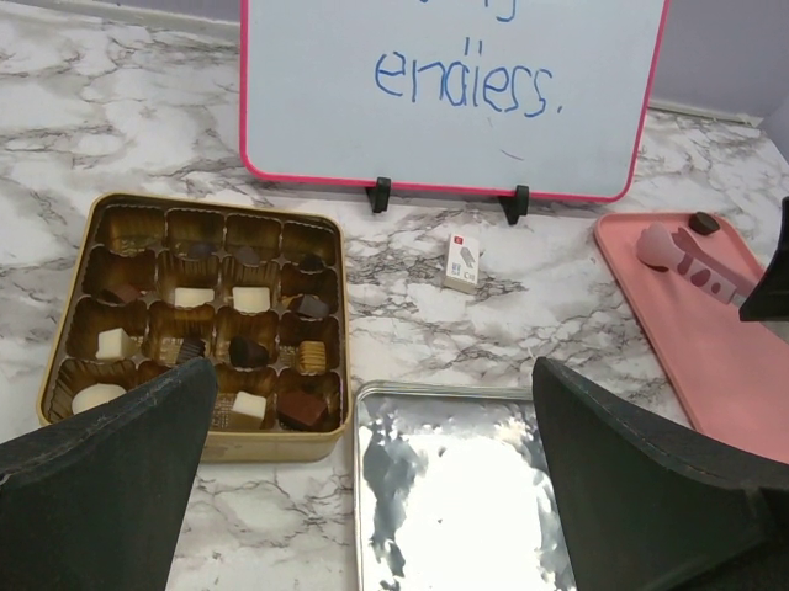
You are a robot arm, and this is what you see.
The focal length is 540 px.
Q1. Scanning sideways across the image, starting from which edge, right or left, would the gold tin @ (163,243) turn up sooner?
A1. left

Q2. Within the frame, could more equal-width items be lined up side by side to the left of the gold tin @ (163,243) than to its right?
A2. no

